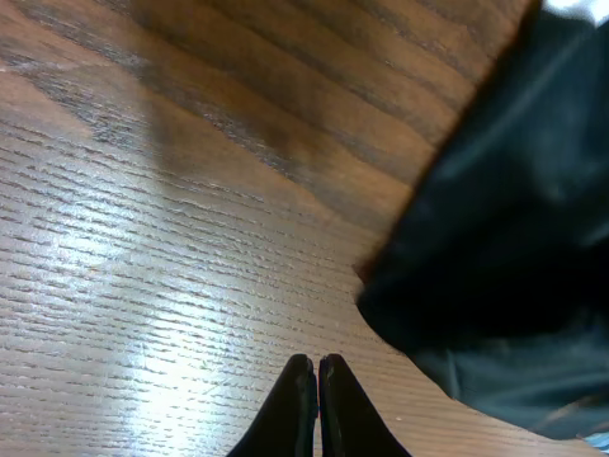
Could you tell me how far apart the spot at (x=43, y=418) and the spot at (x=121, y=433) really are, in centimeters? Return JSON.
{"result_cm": 2.6}
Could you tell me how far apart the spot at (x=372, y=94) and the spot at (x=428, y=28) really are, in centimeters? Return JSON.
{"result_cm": 2.5}
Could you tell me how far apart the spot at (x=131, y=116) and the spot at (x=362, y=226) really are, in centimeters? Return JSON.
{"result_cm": 8.0}
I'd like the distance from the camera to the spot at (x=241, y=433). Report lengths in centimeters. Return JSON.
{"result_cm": 16.9}
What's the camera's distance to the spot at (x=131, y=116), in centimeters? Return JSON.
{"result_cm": 11.3}
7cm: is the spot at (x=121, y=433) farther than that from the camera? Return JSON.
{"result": true}
